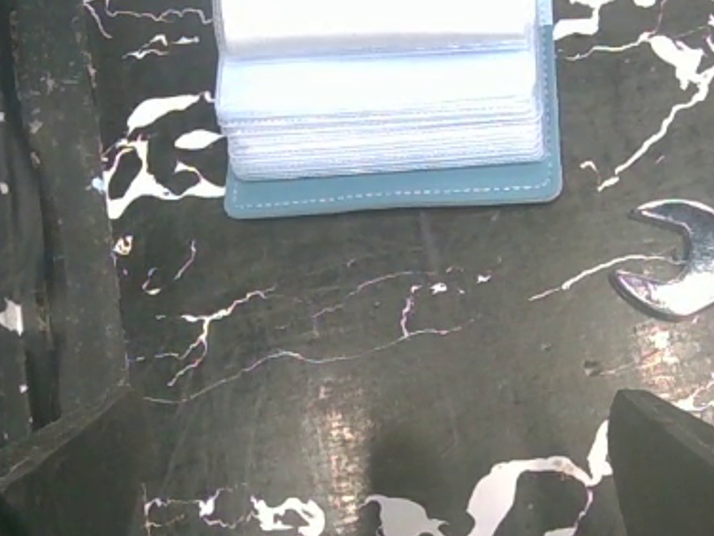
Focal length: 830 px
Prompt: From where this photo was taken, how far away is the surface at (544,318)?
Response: Approx. 0.240 metres

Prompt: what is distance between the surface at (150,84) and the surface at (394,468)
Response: Approx. 0.154 metres

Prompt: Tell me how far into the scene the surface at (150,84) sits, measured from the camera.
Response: Approx. 0.288 metres

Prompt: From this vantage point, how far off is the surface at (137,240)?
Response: Approx. 0.275 metres

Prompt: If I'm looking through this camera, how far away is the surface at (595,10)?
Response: Approx. 0.258 metres

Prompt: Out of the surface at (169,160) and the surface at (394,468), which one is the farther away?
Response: The surface at (169,160)

